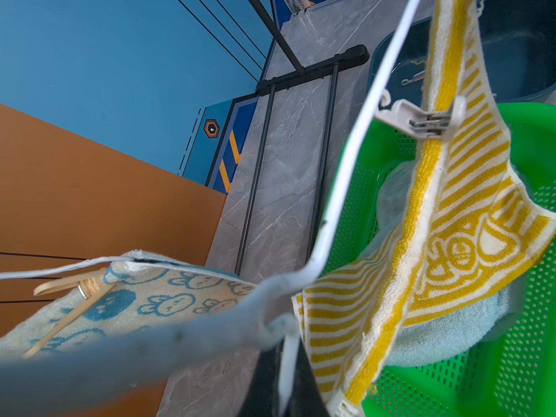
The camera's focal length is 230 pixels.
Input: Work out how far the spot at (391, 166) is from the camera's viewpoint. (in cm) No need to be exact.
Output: 41cm.
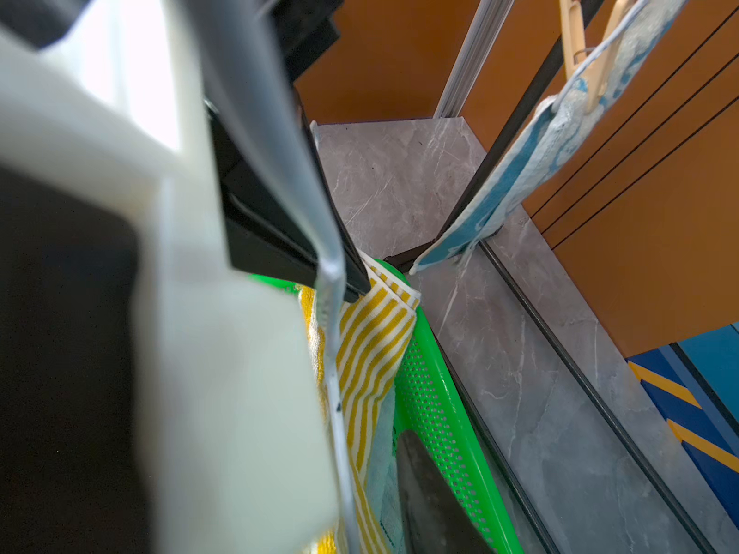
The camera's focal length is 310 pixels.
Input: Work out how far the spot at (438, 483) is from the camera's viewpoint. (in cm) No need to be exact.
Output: 7cm.
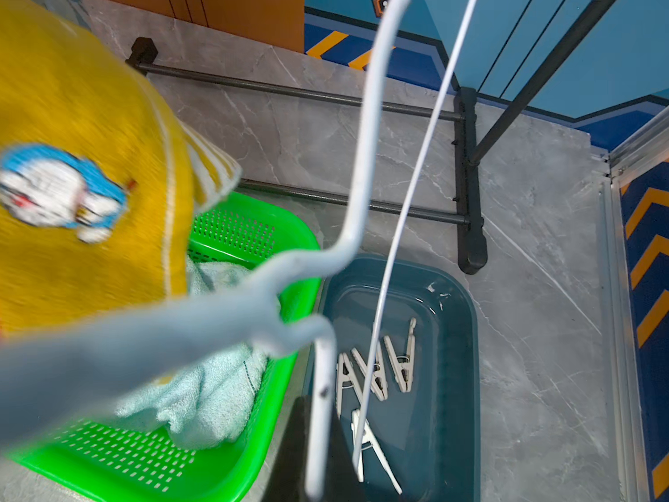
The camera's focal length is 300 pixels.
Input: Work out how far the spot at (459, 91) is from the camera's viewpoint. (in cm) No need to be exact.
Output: 53cm.
